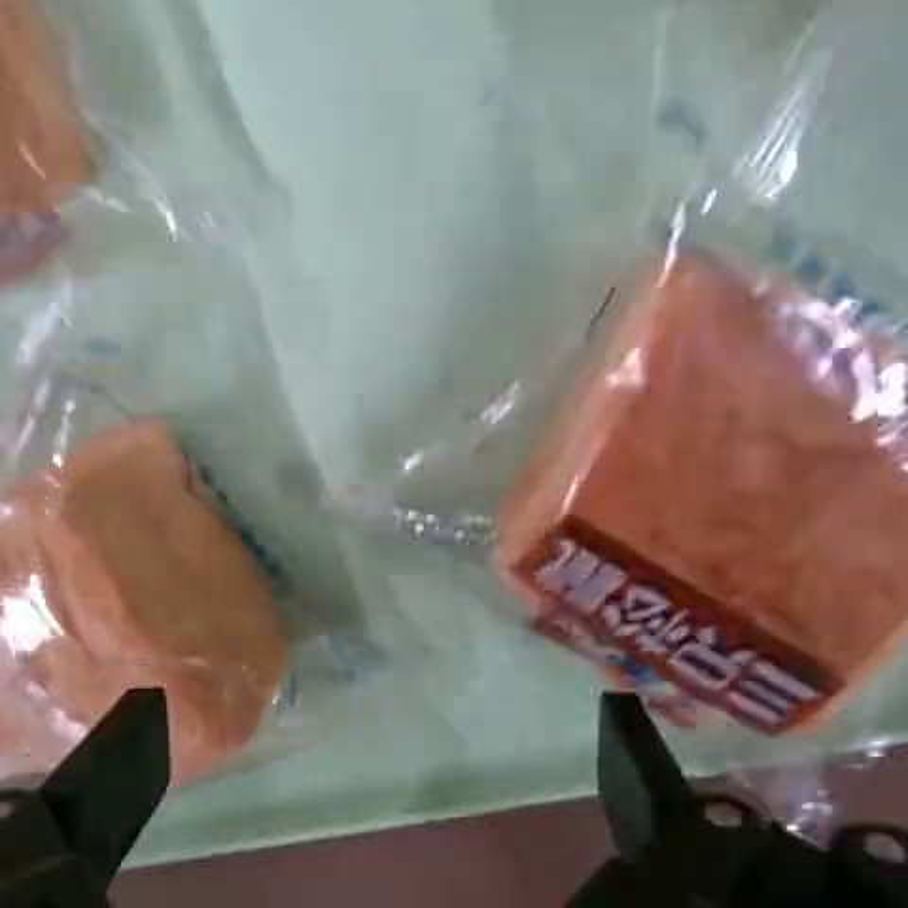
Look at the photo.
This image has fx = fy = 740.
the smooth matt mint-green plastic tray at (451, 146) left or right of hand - right
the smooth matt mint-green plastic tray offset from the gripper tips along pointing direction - 0.020 m
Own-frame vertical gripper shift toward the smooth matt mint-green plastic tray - up
